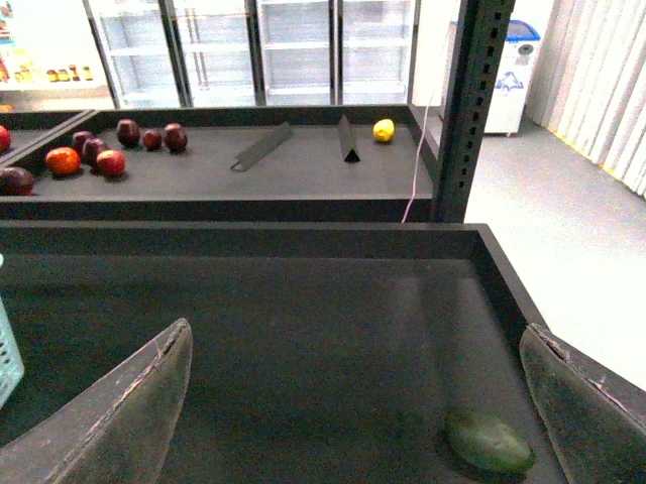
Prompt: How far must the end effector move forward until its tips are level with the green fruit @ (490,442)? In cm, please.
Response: Looks like 19.7 centimeters.

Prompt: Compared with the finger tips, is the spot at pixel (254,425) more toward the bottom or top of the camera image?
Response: The spot at pixel (254,425) is nearer the bottom of the camera image than the finger tips.

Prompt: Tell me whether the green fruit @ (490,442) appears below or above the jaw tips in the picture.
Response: The green fruit @ (490,442) appears below the jaw tips in the picture.

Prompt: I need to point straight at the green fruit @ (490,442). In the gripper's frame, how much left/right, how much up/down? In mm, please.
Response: The gripper should go 175 millimeters to the right and 336 millimeters down.

